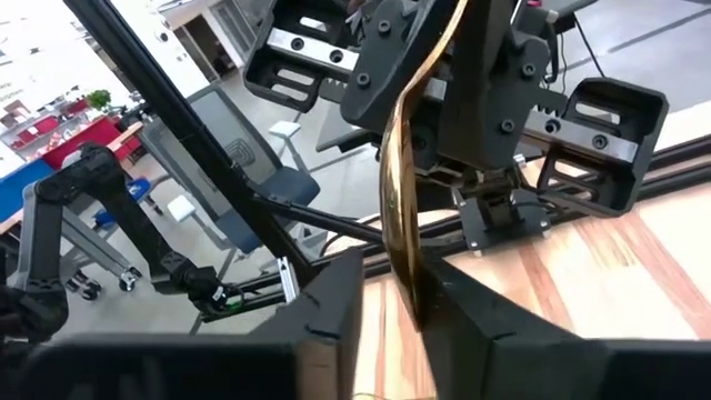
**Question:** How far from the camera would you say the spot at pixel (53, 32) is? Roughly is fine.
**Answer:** 361 centimetres

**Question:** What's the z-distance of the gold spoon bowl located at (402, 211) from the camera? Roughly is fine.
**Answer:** 10 centimetres

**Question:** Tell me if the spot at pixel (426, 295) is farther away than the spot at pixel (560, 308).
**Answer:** no

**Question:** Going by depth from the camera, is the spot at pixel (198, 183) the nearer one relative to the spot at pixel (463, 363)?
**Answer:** no

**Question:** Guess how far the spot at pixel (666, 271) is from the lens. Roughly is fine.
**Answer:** 43 centimetres

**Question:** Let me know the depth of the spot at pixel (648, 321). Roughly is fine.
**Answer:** 40 centimetres

